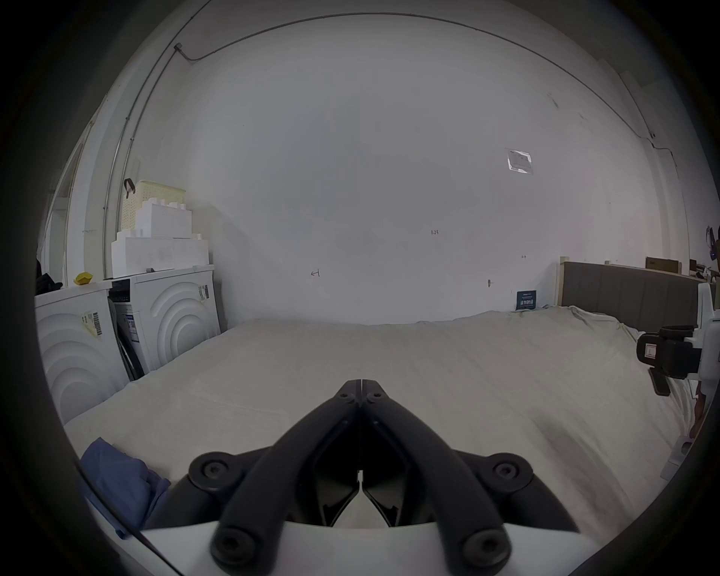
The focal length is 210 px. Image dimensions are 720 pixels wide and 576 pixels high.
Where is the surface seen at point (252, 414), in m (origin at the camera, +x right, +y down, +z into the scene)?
(-0.239, 0.278, 0.378)

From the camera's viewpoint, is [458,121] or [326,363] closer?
[326,363]

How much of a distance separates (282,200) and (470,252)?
107.2 centimetres

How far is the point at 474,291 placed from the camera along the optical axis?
1.098 meters

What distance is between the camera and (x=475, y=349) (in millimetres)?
663

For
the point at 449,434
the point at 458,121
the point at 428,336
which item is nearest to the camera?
the point at 449,434

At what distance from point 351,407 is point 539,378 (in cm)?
63.3

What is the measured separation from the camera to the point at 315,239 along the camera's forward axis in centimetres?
108.6

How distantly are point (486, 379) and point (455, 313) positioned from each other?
0.678 metres

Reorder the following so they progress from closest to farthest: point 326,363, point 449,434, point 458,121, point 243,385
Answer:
point 449,434
point 243,385
point 326,363
point 458,121

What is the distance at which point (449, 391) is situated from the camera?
45.3 centimetres

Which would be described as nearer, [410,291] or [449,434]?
[449,434]

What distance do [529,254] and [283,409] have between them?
1477 millimetres

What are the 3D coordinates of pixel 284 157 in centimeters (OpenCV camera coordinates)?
(-43.5, -75.0, 101.9)

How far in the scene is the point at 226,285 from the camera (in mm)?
1139

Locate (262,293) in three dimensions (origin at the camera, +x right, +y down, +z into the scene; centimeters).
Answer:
(-56.3, 2.6, 113.7)

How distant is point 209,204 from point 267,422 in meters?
1.328

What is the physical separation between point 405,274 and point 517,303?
0.767m

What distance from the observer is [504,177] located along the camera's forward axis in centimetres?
99.4

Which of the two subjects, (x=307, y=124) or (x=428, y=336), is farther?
(x=307, y=124)

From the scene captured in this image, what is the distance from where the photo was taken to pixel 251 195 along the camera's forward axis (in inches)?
41.58

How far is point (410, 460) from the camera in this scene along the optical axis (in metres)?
0.051

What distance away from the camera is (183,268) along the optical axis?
77.7 centimetres
